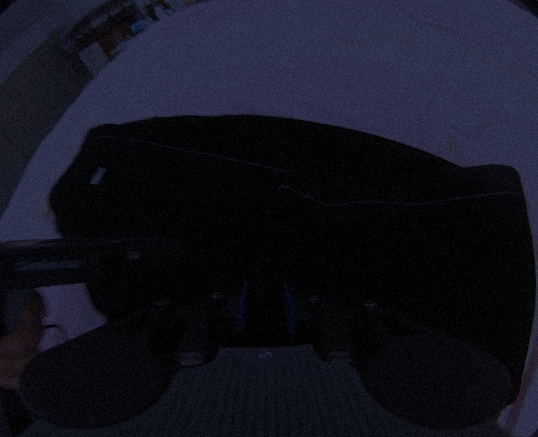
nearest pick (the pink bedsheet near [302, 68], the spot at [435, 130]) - The spot at [435, 130].
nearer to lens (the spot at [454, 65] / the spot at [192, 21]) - The spot at [454, 65].
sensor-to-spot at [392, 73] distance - 28.0 centimetres.
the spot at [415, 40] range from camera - 30.7 centimetres.
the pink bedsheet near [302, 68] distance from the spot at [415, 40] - 23.0 centimetres.
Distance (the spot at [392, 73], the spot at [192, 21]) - 67.1 centimetres.
